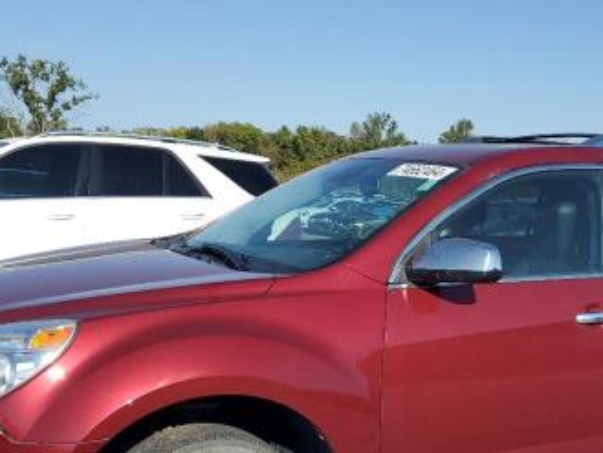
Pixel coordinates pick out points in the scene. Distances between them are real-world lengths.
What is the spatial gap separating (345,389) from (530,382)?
0.78 metres

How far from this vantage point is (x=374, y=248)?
325 cm

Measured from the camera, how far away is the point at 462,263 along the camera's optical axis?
3.09 meters

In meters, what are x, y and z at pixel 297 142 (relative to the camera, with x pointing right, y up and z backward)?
(-0.19, 5.71, -60.88)

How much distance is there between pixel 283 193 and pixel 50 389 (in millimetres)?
1831

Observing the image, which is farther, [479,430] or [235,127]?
[235,127]

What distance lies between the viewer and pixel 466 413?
3.21 meters

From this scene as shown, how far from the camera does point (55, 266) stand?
3.59 meters

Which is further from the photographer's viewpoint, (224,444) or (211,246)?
(211,246)

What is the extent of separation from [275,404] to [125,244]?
1.54 m

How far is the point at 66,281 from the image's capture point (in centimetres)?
325

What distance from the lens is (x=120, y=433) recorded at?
111 inches

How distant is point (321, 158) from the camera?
54950 mm

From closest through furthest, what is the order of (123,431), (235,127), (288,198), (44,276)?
(123,431)
(44,276)
(288,198)
(235,127)

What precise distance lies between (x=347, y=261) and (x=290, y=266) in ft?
0.81

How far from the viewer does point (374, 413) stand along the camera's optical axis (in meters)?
3.06

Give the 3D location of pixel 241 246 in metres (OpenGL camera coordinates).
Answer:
(-0.26, -0.09, -3.79)

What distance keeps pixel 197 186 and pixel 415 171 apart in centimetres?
462

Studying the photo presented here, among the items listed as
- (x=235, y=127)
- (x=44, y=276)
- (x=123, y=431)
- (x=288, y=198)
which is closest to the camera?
(x=123, y=431)

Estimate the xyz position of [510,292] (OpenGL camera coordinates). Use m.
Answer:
(0.81, -0.25, -3.35)

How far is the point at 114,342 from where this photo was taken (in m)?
2.80

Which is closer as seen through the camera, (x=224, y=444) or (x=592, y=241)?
(x=224, y=444)

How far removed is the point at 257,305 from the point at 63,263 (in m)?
1.06
